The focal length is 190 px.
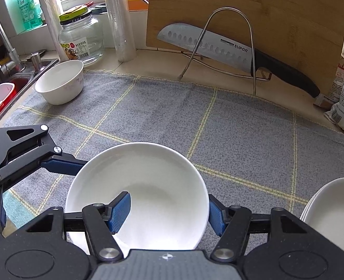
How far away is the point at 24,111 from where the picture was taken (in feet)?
1.111

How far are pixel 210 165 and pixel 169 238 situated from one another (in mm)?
125

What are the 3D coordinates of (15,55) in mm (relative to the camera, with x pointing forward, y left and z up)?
(464, 539, 309)

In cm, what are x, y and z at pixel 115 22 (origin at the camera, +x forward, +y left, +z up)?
(35.0, 11.7, 25.3)

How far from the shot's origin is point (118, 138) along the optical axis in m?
0.276

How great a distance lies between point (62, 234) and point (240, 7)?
347 millimetres

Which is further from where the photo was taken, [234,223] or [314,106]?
[314,106]

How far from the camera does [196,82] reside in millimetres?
348

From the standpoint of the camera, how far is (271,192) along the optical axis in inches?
8.33

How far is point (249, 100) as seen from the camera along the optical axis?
309 millimetres

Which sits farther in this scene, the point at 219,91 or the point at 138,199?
the point at 219,91

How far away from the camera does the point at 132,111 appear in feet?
1.017

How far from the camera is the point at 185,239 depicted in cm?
12.2

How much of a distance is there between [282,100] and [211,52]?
15.5 centimetres

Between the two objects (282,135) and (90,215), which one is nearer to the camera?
(90,215)

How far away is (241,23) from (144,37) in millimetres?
254

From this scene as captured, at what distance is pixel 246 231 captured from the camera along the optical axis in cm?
7.0

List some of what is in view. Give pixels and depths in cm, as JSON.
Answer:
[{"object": "grey mat", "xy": [239, 135], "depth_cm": 26.9}]
